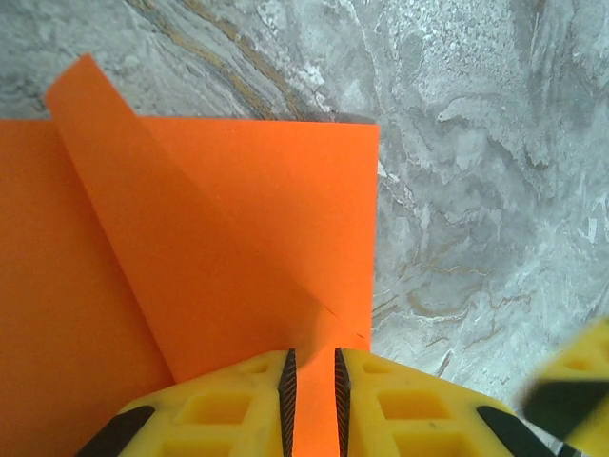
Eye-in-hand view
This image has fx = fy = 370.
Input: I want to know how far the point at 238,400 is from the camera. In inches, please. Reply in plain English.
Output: From where the picture was taken, the point at 238,400 is about 2.7in away.
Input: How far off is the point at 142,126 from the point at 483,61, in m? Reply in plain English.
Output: The real-world distance between the point at 483,61 and the point at 142,126 is approximately 0.129m.
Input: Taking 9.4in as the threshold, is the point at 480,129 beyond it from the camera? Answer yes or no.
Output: no
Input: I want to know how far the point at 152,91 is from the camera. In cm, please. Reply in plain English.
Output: The estimated depth of the point at 152,91 from the camera is 6.4cm.
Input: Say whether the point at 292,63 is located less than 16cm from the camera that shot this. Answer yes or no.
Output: yes
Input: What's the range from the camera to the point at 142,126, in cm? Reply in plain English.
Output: The estimated depth of the point at 142,126 from the camera is 6.2cm.
